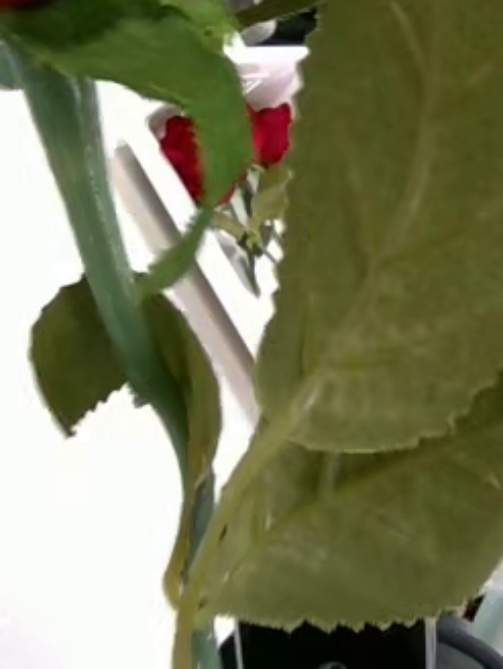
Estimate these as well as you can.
Estimate the real-world distance between pixel (259, 181) and pixel (147, 645).
Options: 0.455 meters | 0.278 meters | 0.170 meters
0.455 meters
Pixel (235, 428) is how far from pixel (17, 474)?
Options: 0.402 meters | 0.227 meters
0.227 meters
Pixel (235, 428) — depth?
Options: 0.414 meters | 0.686 meters
0.686 meters
Camera-to-pixel (147, 645) range?
Options: 0.313 meters | 0.523 meters
0.523 meters
How far into the scene is pixel (259, 181), counting from the camera?
Options: 0.809 meters | 0.423 meters | 1.547 meters | 0.221 meters
0.809 meters
